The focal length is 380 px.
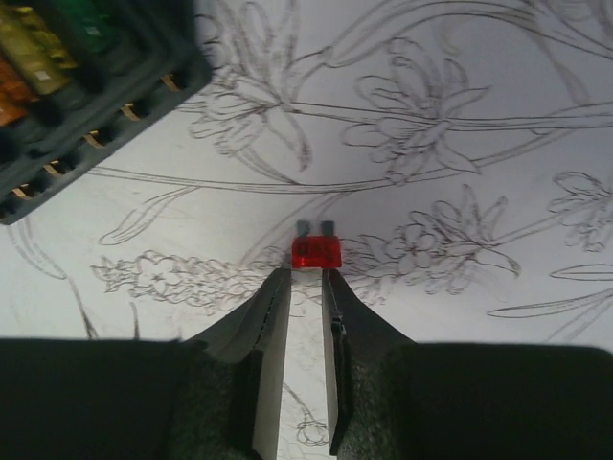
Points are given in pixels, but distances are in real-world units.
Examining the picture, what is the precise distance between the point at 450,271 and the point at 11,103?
14.9 cm

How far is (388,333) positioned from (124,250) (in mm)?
110

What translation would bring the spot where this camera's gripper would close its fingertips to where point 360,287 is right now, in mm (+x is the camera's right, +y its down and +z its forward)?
(27, 5, 6)

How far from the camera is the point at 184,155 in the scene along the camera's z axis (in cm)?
12.8

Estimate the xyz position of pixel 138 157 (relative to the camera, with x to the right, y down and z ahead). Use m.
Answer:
(-0.059, -0.026, 0.128)

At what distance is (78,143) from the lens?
11.0cm

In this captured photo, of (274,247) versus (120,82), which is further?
(274,247)

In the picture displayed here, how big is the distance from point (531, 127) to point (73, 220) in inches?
6.51

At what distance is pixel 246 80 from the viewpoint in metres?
0.116

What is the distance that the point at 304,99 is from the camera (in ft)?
0.391

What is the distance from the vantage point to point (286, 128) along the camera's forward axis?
124 millimetres

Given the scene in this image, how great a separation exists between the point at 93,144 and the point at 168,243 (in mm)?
47

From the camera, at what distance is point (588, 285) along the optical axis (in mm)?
154

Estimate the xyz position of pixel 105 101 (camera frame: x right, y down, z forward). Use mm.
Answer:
(-51, -33, 93)

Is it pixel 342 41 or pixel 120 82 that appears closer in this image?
pixel 120 82

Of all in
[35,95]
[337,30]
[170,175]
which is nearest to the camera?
[35,95]

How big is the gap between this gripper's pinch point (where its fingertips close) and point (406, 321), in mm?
54

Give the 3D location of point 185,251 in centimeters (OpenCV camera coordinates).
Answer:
(-4.8, 0.8, 14.6)

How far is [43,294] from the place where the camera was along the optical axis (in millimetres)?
156

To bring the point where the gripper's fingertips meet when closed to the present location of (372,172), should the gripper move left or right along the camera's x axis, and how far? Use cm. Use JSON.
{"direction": "right", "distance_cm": 2.7}

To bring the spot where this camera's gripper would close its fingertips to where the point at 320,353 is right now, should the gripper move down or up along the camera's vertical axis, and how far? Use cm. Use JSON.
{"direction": "down", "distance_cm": 3.7}

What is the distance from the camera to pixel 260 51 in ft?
0.369

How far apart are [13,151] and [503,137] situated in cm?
14.6

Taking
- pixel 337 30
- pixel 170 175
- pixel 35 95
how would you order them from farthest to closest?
pixel 170 175 → pixel 337 30 → pixel 35 95

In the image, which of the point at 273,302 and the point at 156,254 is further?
the point at 156,254

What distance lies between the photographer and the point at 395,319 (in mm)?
163

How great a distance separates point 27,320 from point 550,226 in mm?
220
